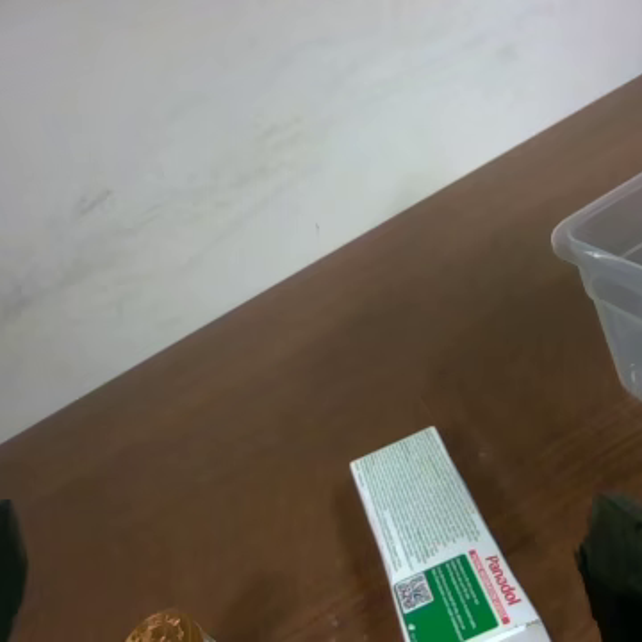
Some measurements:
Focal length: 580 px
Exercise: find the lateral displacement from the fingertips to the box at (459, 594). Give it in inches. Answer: Right: 2.4 in
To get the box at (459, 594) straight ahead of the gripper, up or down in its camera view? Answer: Down
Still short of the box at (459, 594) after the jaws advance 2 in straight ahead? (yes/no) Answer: Yes
